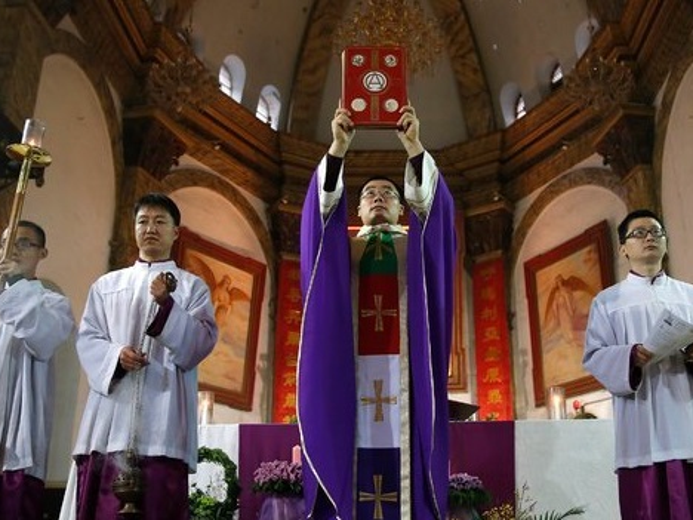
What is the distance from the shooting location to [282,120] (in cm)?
1365

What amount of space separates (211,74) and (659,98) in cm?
595

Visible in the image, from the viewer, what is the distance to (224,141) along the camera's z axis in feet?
38.8

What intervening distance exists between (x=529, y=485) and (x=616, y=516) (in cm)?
64

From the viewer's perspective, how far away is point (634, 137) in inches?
384

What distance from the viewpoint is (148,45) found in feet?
34.1

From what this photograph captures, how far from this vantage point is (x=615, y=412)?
13.6 ft

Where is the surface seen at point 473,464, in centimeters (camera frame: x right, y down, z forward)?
(93, 150, 595)

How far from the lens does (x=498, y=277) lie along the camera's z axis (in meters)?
12.3

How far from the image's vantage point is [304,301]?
4.07 metres

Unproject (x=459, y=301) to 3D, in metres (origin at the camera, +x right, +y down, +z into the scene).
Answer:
(1.74, 0.64, 12.42)

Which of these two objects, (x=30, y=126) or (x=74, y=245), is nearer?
(x=30, y=126)

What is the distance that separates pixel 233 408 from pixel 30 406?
22.0 feet

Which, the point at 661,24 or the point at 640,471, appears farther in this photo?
the point at 661,24

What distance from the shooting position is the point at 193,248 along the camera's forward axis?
10.8m

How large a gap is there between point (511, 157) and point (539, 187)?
0.79 metres

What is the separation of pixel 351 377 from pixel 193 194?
26.1ft

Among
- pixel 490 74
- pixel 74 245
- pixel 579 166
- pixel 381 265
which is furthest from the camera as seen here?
pixel 490 74

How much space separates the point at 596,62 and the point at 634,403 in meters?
7.04

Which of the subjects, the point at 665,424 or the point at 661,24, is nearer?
the point at 665,424

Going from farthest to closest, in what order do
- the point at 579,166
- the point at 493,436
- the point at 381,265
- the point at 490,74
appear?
the point at 490,74 > the point at 579,166 > the point at 493,436 > the point at 381,265

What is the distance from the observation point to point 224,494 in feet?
18.8

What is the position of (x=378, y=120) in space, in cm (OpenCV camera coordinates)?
(17, -73, 426)
